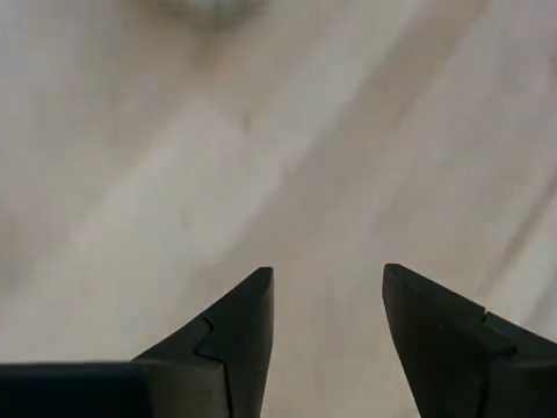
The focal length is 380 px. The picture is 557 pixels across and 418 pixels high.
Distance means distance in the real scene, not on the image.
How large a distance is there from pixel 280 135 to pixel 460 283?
191 millimetres

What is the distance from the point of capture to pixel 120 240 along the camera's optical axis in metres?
0.270

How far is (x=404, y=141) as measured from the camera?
31.4 centimetres

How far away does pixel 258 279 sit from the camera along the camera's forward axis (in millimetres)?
96

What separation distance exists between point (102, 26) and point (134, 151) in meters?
0.102

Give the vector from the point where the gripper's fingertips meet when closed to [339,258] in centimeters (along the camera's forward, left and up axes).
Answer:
(18.2, -3.4, -1.8)

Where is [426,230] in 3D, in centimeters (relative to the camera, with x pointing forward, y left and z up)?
(30.6, -12.2, -1.8)

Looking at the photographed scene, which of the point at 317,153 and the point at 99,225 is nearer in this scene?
the point at 99,225

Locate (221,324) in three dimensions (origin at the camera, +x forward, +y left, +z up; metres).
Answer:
(0.071, 0.011, -0.022)

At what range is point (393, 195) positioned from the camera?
30.5 centimetres

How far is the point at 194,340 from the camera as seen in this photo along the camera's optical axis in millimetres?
65

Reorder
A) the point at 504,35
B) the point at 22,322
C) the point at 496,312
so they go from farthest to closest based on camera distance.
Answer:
the point at 504,35
the point at 496,312
the point at 22,322

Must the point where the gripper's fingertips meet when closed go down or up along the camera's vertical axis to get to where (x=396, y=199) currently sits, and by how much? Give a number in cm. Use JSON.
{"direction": "up", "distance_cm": 2.8}

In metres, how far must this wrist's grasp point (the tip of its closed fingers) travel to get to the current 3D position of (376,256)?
0.199

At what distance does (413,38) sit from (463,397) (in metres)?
0.331

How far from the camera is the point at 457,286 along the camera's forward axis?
30.3cm

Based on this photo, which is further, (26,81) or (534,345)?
(26,81)

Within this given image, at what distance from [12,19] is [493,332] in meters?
0.358

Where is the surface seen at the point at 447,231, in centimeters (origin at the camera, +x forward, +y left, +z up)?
(30.8, -14.1, -1.9)

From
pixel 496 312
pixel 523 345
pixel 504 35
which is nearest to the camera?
pixel 523 345

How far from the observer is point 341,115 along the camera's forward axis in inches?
12.13

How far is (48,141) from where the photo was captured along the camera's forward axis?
272 mm

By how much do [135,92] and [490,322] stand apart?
0.284 meters

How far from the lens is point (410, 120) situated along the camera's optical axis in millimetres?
317

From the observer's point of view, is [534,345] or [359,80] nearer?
[534,345]

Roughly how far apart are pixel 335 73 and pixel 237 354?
288mm

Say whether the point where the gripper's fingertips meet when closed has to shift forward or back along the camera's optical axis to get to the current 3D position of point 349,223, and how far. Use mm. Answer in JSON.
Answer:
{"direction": "forward", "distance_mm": 187}
